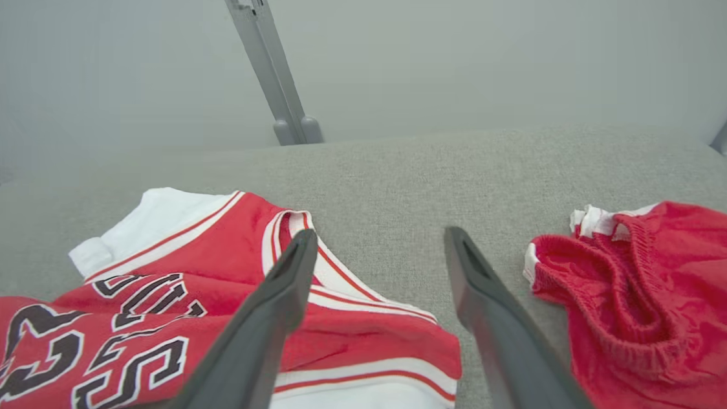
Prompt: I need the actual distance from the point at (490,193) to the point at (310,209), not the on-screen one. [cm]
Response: Somewhere around 17.3 cm.

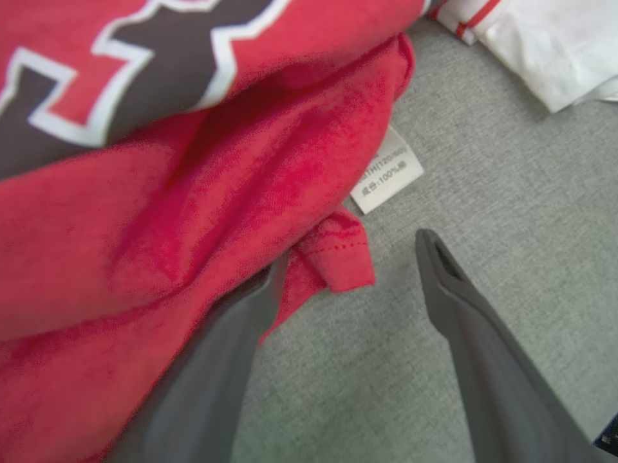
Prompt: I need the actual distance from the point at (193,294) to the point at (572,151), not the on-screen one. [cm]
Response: Somewhere around 15.6 cm.

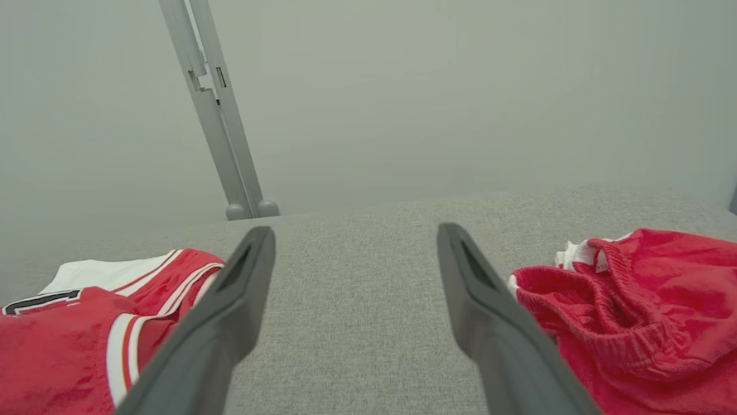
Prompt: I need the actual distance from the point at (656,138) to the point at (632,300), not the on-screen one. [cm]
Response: Somewhere around 70.4 cm.

